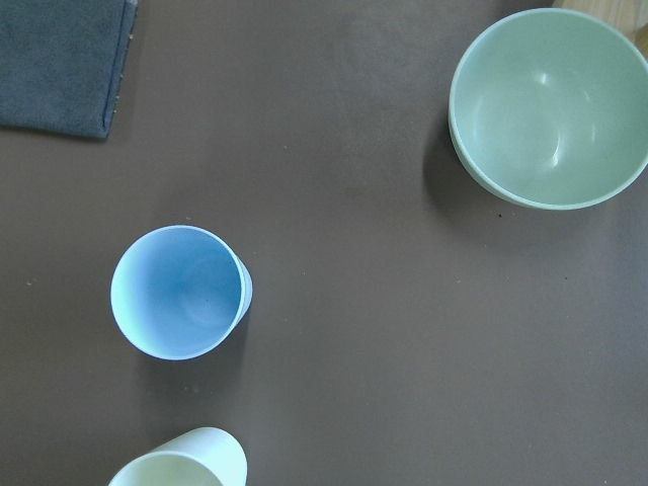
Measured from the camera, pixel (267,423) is 13.3 inches away.
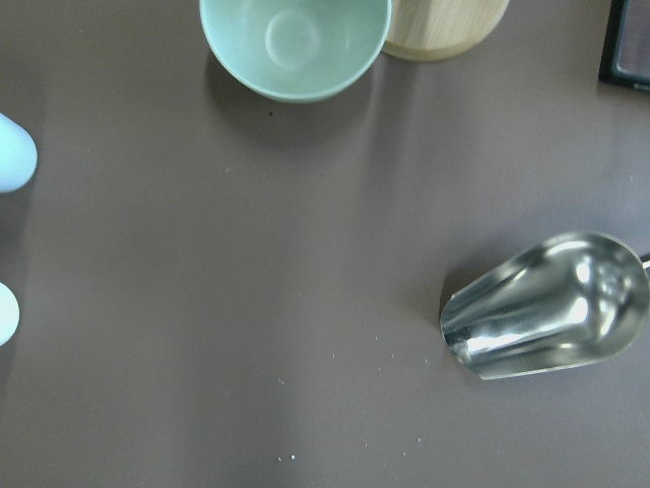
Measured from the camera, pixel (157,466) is 14.7 inches away.
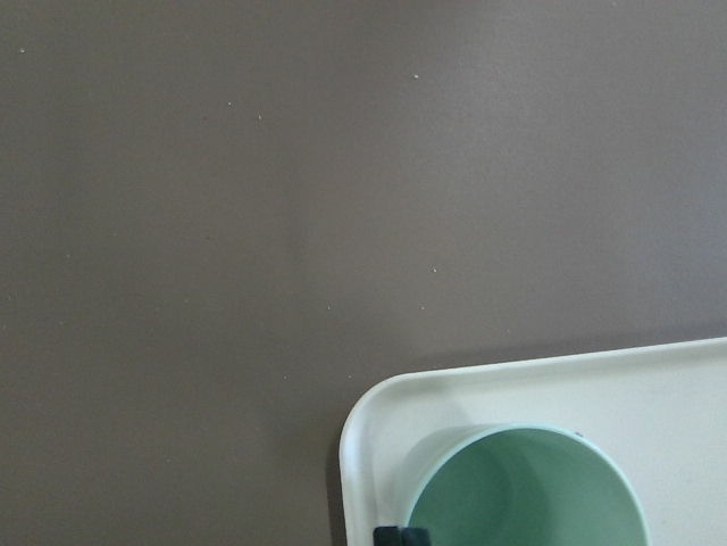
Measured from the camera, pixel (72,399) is 9.5 inches away.
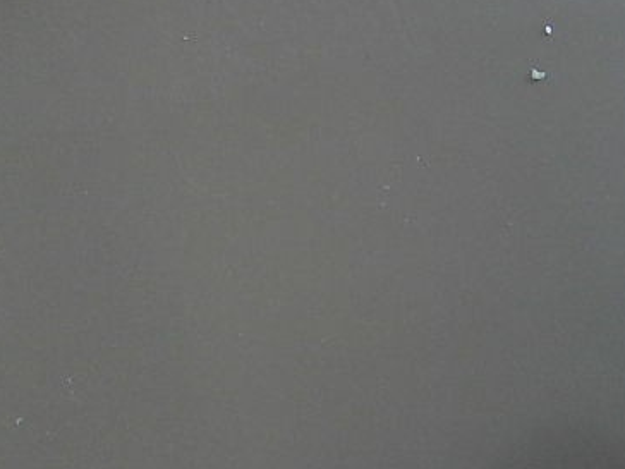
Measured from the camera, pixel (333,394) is 12.8 inches away.
